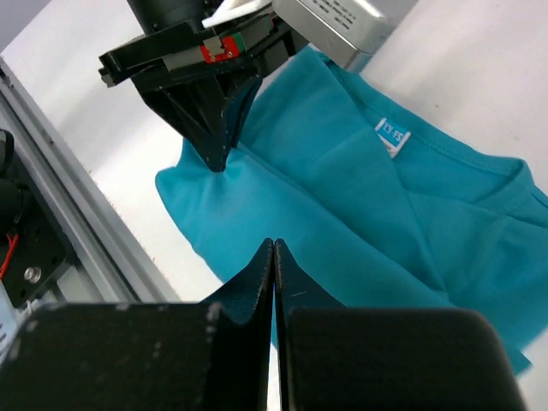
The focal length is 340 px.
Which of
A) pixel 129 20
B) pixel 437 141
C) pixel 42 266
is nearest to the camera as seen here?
pixel 437 141

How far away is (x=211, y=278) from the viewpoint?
255 millimetres

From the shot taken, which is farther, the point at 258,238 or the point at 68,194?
the point at 68,194

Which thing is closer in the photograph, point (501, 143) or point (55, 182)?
point (501, 143)

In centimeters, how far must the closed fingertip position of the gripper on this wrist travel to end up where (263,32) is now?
10.2

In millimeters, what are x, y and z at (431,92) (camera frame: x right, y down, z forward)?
(113, -85, 245)

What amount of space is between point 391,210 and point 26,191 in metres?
0.35

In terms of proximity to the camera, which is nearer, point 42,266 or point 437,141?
point 437,141

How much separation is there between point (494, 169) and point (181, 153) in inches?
8.95

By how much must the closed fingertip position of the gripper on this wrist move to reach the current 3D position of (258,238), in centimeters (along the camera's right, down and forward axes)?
(-1.2, 0.4, 7.7)

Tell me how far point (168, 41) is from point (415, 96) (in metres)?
0.18

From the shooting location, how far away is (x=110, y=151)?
0.33m

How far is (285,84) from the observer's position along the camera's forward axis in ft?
0.95

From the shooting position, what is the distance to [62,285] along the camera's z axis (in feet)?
0.98

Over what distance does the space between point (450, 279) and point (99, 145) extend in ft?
1.10

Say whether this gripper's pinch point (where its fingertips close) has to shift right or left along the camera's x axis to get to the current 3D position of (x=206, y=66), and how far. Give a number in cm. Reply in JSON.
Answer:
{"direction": "left", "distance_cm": 3.5}

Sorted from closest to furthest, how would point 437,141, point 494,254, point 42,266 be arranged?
point 494,254 < point 437,141 < point 42,266

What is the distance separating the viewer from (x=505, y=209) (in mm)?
204

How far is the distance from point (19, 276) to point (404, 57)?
1.269 ft

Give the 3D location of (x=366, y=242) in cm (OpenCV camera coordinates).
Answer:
(6.0, 2.3, 22.5)

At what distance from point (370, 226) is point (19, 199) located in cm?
33.1

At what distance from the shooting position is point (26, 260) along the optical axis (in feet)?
1.01

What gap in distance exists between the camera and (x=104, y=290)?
0.28 m

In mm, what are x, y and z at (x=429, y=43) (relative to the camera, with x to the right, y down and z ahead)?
(117, -128, 257)

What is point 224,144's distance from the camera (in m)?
0.23

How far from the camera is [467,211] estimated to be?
0.21 metres

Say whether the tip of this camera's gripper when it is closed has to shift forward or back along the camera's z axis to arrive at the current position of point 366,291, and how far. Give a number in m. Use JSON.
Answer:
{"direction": "forward", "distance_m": 0.046}
